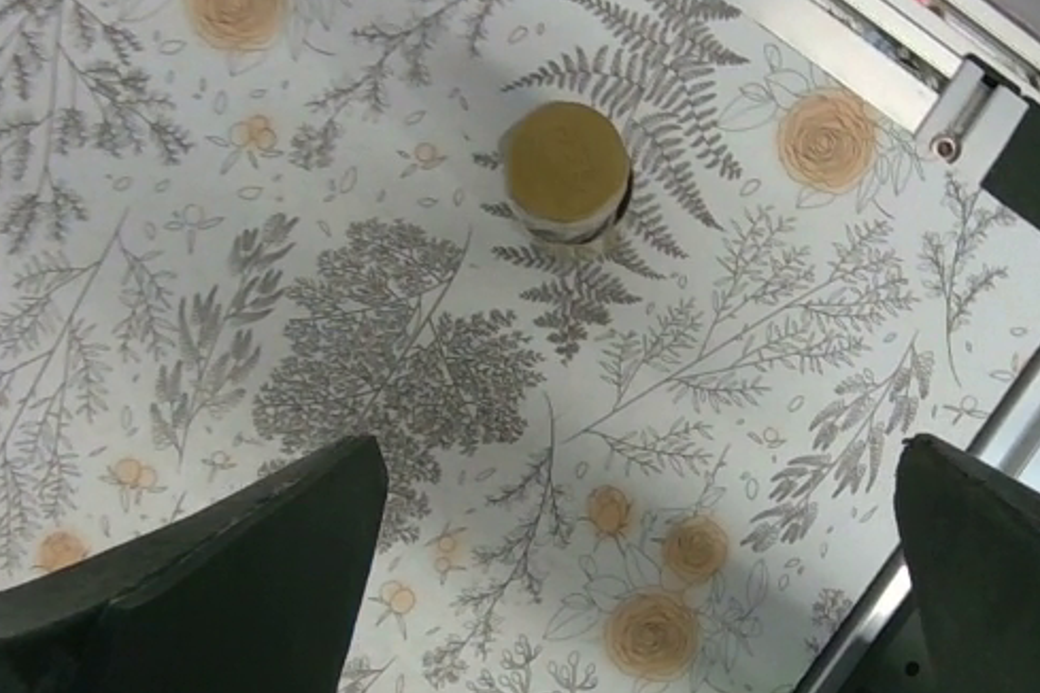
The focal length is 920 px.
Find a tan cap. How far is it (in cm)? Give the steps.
Location: (566, 147)
Endpoints: (505, 162), (628, 162)
Apparent size = 628 - 505 = 123 px
Physical size ≈ 2.9 cm
Distance from the camera = focal length * physical size / apparent size = 920 * 2.9 / 123 = 21.7 cm
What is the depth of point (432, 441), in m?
0.37
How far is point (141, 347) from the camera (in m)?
0.36
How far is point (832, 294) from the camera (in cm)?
37.7
